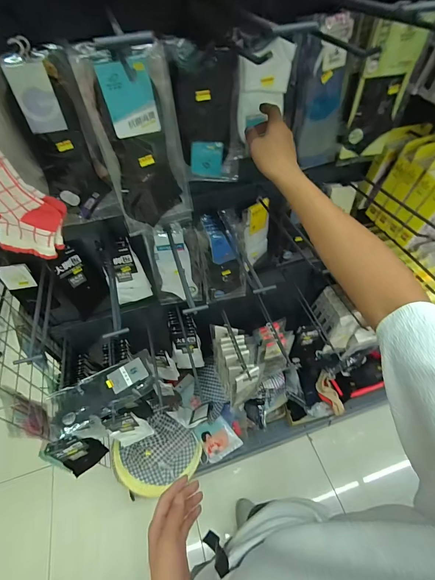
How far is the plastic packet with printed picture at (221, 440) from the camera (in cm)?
126.6
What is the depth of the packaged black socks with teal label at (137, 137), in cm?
45.6
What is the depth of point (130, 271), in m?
0.712
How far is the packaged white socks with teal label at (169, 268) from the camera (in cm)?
76.7
